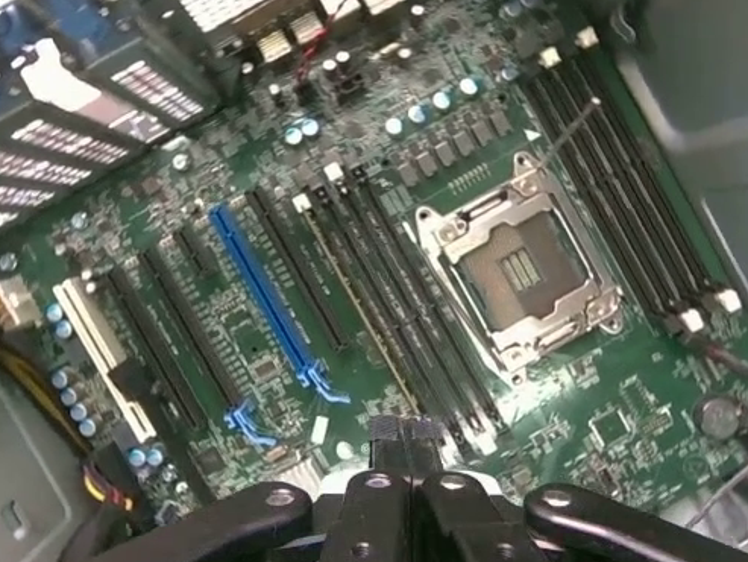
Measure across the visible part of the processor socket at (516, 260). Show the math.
Actual size: about 8.3 cm
Edges: (481, 197), (563, 344)
Size in pixels = sqrt((563 - 481)^2 + (344 - 197)^2) = 168 px
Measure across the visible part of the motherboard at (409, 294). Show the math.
Actual size: about 30.4 cm
Edges: (129, 457), (657, 151)
Size in pixels = sqrt((657 - 129)^2 + (457 - 151)^2) = 610 px
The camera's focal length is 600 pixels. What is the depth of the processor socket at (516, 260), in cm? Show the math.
Distance from the camera = focal length * actual size / size in pixels = 600 * 8.3 / 168 = 29.6 cm
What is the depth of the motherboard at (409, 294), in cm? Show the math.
Distance from the camera = focal length * actual size / size in pixels = 600 * 30.4 / 610 = 29.9 cm
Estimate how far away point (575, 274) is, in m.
0.298
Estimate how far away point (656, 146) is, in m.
0.299
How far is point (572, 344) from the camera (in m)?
0.301
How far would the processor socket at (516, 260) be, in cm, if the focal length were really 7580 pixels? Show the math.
Distance from the camera = focal length * actual size / size in pixels = 7580 * 8.3 / 168 = 374.5 cm
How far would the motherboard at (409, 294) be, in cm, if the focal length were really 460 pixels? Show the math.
Distance from the camera = focal length * actual size / size in pixels = 460 * 30.4 / 610 = 22.9 cm
